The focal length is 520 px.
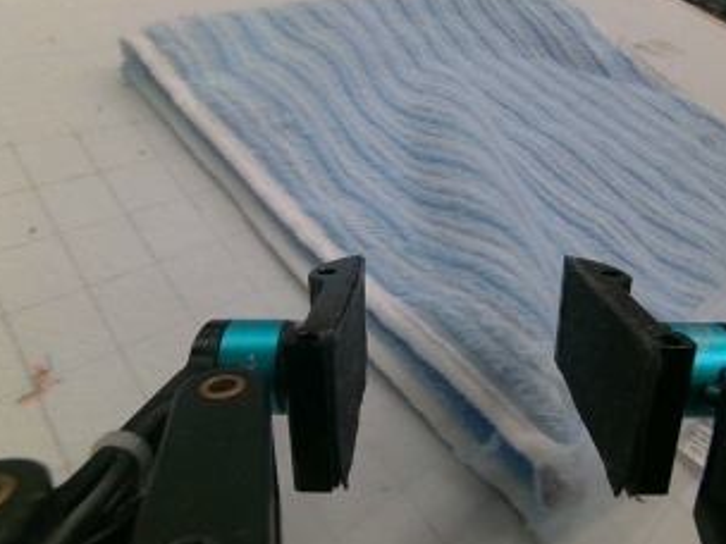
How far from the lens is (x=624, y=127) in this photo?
0.259 m

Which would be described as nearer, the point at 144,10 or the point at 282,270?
the point at 282,270

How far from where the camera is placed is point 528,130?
24.1 centimetres

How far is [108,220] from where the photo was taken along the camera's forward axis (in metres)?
0.172

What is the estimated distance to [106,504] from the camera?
60mm

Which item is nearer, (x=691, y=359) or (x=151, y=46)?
(x=691, y=359)

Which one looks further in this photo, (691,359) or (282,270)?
(282,270)

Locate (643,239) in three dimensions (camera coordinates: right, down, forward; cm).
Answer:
(11.5, -1.3, 20.3)

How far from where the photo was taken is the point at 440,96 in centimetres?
23.9

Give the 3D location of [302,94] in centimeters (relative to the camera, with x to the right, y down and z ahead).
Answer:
(-2.5, -7.5, 22.1)

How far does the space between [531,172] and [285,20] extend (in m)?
0.133

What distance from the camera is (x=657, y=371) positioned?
6.7cm

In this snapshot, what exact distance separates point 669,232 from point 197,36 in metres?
0.217

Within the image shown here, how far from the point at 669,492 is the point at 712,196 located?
0.527 ft

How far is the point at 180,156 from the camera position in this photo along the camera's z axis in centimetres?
19.9

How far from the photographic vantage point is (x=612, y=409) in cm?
7.9

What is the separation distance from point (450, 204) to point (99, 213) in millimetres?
117

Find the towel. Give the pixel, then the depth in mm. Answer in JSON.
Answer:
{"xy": [481, 168], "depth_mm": 200}
